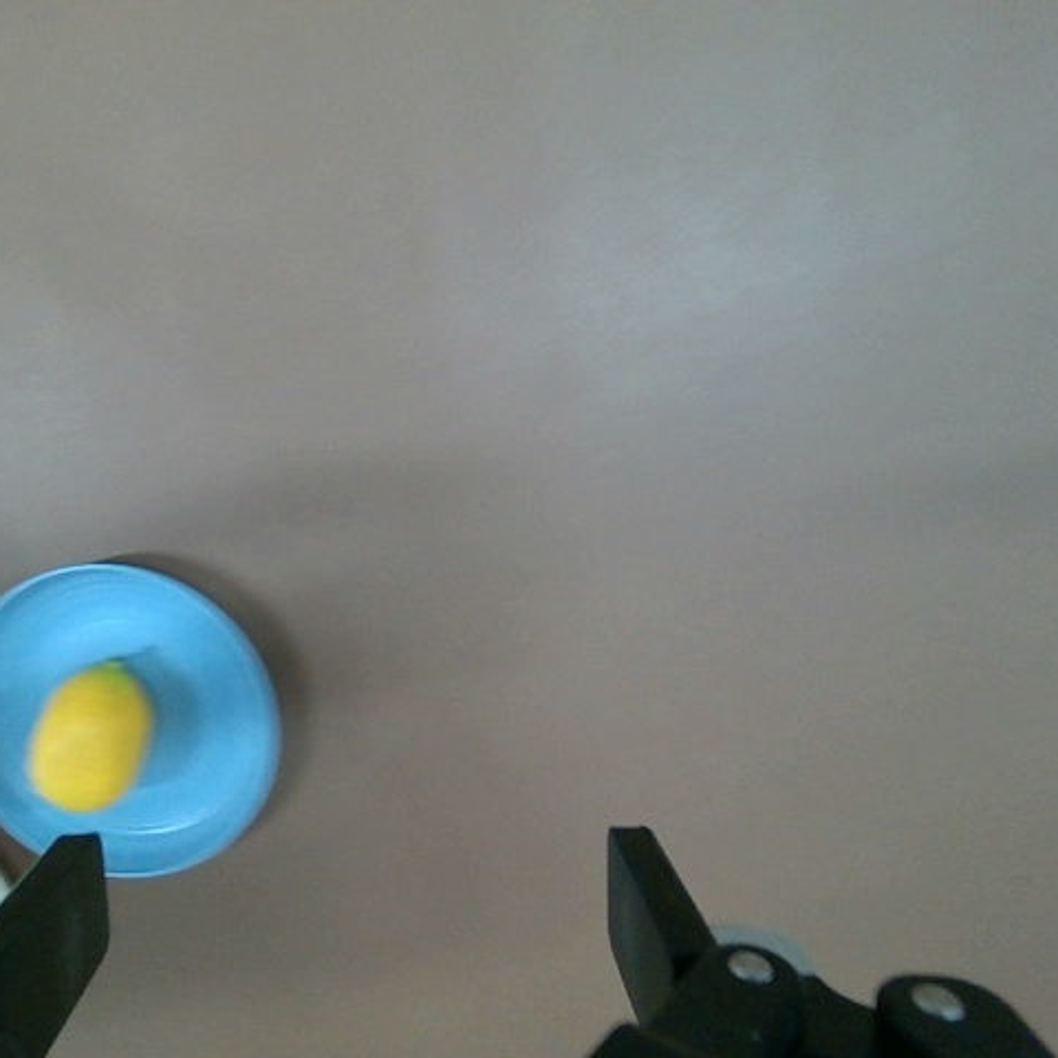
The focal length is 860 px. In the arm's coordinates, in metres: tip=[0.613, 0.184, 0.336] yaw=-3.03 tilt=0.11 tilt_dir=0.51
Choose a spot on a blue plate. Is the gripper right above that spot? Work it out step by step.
Blue plate: at (73, 618)
Going straight down, the gripper lands at: (451, 543)
Offset right in the picture ≈ -0.225 m
Offset up in the picture ≈ -0.043 m
Picture right, in the arm's axes = (cos(yaw), sin(yaw)) = (cos(-3.03), sin(-3.03)) = (-0.994, -0.111)
Picture up, in the arm's axes = (-sin(yaw), cos(yaw)) = (0.111, -0.994)
Move = offset right × picture right + offset up × picture up = -0.225 × (-0.994, -0.111) + (-0.043) × (0.111, -0.994) = (0.219, 0.068) m
Goal = tip + move = (0.613, 0.184) + (0.219, 0.068) = (0.832, 0.252) m
Distance to move = √(0.219² + 0.068²) = 0.229 m
Lined up (within 0.02 m)? 0.229 ≥ 0.02, so no
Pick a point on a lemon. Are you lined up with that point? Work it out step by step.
Lemon: at (89, 748)
Going straight down, the gripper lands at: (451, 543)
Offset right in the picture ≈ -0.196 m
Offset up in the picture ≈ -0.103 m
Picture right, in the arm's axes = (cos(yaw), sin(yaw)) = (cos(-3.03), sin(-3.03)) = (-0.994, -0.111)
Picture up, in the arm's axes = (-sin(yaw), cos(yaw)) = (0.111, -0.994)
Move = offset right × picture right + offset up × picture up = -0.196 × (-0.994, -0.111) + (-0.103) × (0.111, -0.994) = (0.183, 0.124) m
Goal = tip + move = (0.613, 0.184) + (0.183, 0.124) = (0.796, 0.308) m
Distance to move = √(0.183² + 0.124²) = 0.221 m
Lined up (within 0.02 m)? 0.221 ≥ 0.02, so no
